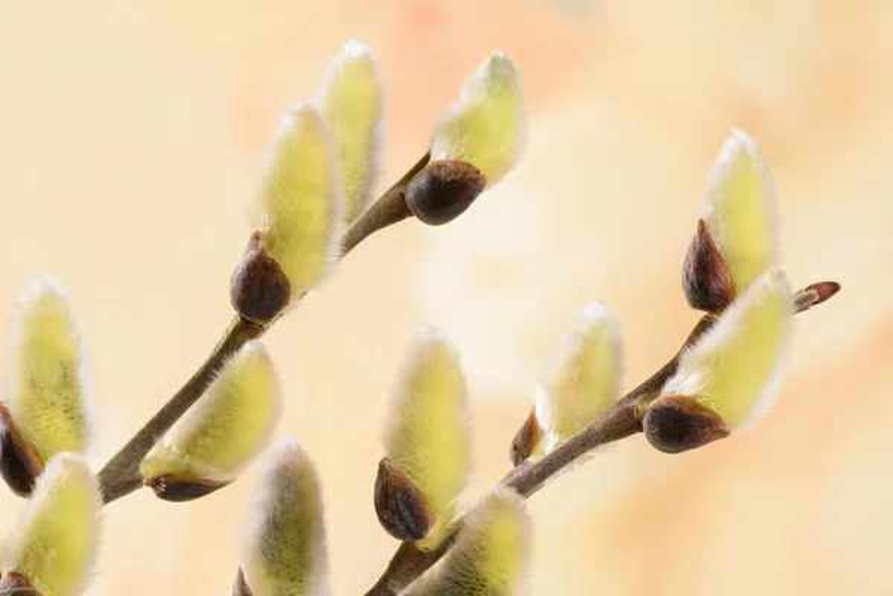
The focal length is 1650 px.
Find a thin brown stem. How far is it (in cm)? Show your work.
Location: (229, 344)
Edge pixels: (101, 484), (426, 163)
Size in pixels = √((426 − 101)² + (484 − 163)²) = 457 px
Physical size ≈ 5.0 cm
Depth = focal length × physical size ÷ size in pixels = 1650 × 5.0 ÷ 457 = 18.1 cm
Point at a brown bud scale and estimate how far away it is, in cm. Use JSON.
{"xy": [259, 285], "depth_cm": 16.6}
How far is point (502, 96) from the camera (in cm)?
17.8
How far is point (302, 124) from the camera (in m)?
0.167
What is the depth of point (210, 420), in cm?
17.9
